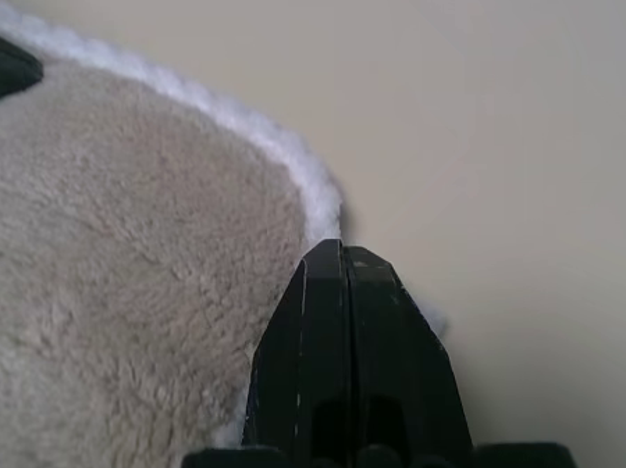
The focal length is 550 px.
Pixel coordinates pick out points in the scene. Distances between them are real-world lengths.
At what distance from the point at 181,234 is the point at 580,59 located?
13.2cm

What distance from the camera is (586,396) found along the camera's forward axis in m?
0.119

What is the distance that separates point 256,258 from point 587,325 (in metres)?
0.076

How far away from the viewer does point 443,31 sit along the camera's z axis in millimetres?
177

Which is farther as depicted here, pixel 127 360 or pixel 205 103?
pixel 205 103

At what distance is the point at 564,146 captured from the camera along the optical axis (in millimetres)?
153

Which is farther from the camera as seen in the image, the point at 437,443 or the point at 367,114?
the point at 367,114

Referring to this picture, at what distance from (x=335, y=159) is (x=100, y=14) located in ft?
0.327

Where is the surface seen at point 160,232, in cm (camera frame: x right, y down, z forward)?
(-3.6, 0.0, 12.8)

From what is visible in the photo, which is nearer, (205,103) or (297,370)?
(297,370)

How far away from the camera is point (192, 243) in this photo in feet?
0.418

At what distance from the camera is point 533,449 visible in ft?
0.224

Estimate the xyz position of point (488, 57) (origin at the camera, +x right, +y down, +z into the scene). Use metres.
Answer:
(0.054, -0.055, 0.171)

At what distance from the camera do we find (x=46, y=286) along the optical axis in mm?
116

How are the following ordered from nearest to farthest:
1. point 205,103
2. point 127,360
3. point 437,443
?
point 437,443 → point 127,360 → point 205,103

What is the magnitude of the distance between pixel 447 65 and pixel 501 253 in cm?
6.5

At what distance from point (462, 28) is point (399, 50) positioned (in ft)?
0.076

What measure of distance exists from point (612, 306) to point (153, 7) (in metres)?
0.162

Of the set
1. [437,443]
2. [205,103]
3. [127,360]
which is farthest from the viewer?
[205,103]

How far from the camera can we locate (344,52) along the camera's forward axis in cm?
17.1

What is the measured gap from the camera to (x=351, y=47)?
17.2cm

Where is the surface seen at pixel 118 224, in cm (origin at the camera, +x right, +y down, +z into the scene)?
(-4.6, -0.2, 12.7)

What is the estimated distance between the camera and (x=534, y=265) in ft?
0.441
